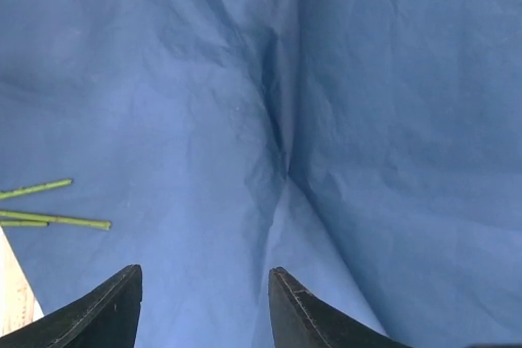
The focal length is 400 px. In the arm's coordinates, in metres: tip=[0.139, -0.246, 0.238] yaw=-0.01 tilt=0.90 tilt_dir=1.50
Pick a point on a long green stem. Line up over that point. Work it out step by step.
Long green stem: pixel (52, 219)
Going straight down, the gripper lands at: (196, 250)
Offset right in the image ≈ -0.129 m
Offset up in the image ≈ 0.029 m
Image right, in the arm's axes = (cos(yaw), sin(yaw)) = (cos(-0.01), sin(-0.01)) = (1.000, -0.010)
Image up, in the arm's axes = (-sin(yaw), cos(yaw)) = (0.010, 1.000)
Move = offset right * image right + offset up * image up = -0.129 * (1.000, -0.010) + 0.029 * (0.010, 1.000) = (-0.129, 0.030) m
Target = tip + move = (0.139, -0.246) + (-0.129, 0.030) = (0.010, -0.216) m
Distance to move = sqrt((-0.129)^2 + 0.030^2) = 0.132 m
Lined up to begin with (within 0.02 m)? 0.132 >= 0.02, so no
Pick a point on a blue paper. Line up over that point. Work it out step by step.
Blue paper: pixel (339, 128)
Going straight down, the gripper lands at: (196, 250)
Offset right in the image ≈ 0.128 m
Offset up in the image ≈ 0.110 m
Image right, in the arm's axes = (cos(yaw), sin(yaw)) = (cos(-0.01), sin(-0.01)) = (1.000, -0.010)
Image up, in the arm's axes = (-sin(yaw), cos(yaw)) = (0.010, 1.000)
Move = offset right * image right + offset up * image up = 0.128 * (1.000, -0.010) + 0.110 * (0.010, 1.000) = (0.129, 0.109) m
Target = tip + move = (0.139, -0.246) + (0.129, 0.109) = (0.268, -0.137) m
Distance to move = sqrt(0.129^2 + 0.109^2) = 0.169 m
Lined up to begin with (within 0.02 m)? 0.169 >= 0.02, so no
